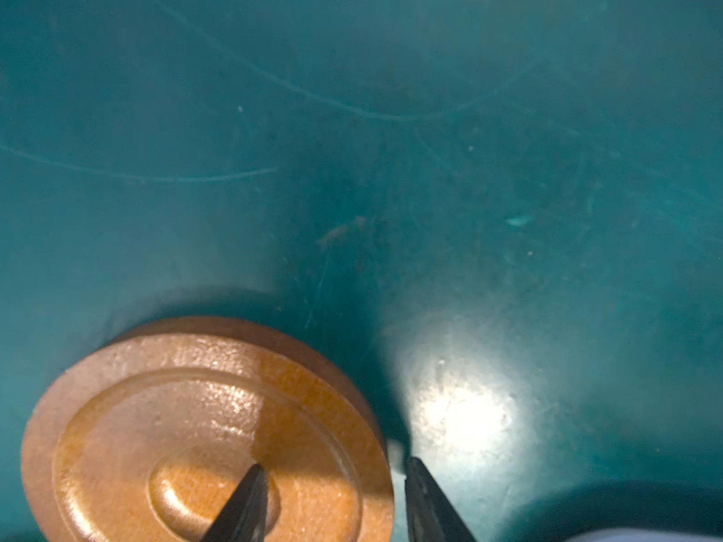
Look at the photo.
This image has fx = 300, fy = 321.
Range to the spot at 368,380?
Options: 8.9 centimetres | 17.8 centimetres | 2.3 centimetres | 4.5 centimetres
8.9 centimetres
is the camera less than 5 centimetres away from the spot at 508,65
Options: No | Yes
No
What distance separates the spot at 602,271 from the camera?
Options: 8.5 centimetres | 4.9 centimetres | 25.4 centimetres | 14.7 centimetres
8.5 centimetres
